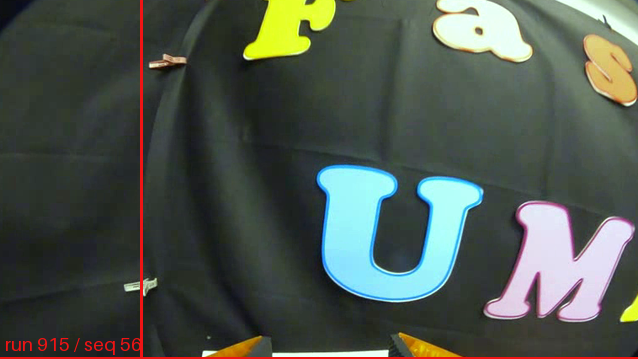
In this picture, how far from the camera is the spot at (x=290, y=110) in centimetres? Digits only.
59.4
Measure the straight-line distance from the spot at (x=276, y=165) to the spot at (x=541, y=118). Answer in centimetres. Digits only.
60.1
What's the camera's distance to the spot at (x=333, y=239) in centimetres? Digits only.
55.4
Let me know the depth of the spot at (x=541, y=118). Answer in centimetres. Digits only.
40.9
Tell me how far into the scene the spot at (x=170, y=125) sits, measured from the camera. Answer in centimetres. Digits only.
65.9
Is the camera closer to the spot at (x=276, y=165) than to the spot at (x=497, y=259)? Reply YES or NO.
NO
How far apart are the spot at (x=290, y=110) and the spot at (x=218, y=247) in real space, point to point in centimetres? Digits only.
40.8
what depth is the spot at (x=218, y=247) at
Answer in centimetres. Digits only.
61.6
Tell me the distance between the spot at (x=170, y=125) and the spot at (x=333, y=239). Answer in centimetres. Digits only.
55.8
